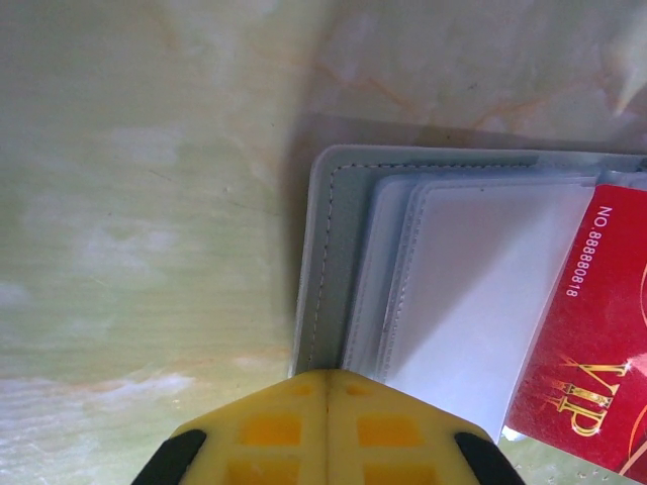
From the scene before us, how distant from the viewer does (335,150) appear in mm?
75

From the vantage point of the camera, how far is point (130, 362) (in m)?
0.076

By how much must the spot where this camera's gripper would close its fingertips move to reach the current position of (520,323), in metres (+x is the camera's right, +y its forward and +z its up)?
(0.054, 0.015, 0.007)

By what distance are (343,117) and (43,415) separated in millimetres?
79

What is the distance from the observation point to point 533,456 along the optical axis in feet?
0.570

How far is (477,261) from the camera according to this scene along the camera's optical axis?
0.093 meters

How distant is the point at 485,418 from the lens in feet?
0.403

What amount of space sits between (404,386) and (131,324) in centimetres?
6.6

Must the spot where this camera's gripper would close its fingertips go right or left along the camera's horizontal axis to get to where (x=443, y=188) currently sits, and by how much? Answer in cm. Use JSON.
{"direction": "right", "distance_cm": 2.3}

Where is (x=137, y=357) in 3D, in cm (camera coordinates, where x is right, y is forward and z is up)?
(-3.6, 7.6, -2.2)

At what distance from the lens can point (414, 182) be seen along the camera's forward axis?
0.257 feet

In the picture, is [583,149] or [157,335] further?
[583,149]

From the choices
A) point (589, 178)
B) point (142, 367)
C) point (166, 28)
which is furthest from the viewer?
point (589, 178)

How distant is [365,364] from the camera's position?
0.092m

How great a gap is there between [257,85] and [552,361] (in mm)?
112

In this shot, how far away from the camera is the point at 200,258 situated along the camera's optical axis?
2.90 inches

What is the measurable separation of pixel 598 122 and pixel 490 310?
0.190 ft

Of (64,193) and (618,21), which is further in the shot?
(618,21)

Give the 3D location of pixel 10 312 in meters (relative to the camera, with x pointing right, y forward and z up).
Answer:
(-0.051, 0.064, -0.011)

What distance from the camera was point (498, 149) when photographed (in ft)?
0.307

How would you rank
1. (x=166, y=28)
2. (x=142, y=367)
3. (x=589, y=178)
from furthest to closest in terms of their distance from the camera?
1. (x=589, y=178)
2. (x=142, y=367)
3. (x=166, y=28)

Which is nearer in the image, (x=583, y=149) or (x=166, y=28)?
(x=166, y=28)

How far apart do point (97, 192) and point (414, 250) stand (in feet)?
0.198

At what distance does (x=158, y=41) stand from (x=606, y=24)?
0.099m

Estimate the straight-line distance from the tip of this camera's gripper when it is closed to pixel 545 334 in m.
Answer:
0.068

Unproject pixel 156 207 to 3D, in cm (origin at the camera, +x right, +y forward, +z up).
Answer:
(-2.8, 6.7, 0.6)

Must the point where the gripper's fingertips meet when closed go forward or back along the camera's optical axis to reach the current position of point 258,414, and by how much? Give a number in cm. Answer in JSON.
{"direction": "back", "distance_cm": 2.5}
